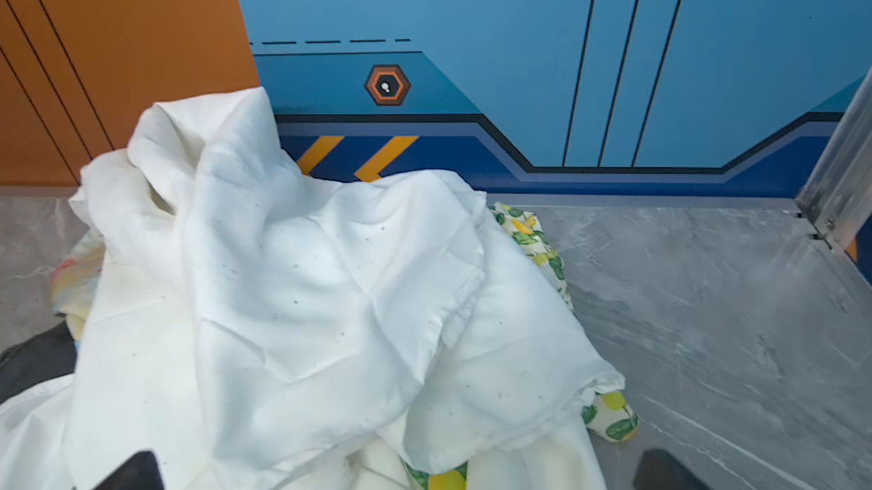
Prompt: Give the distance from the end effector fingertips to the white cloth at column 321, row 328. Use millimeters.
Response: 164 mm.

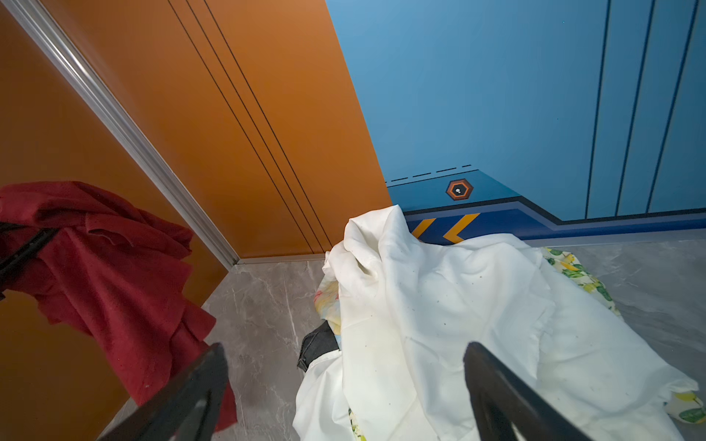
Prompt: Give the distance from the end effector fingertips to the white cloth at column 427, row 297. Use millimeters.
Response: 233 mm.

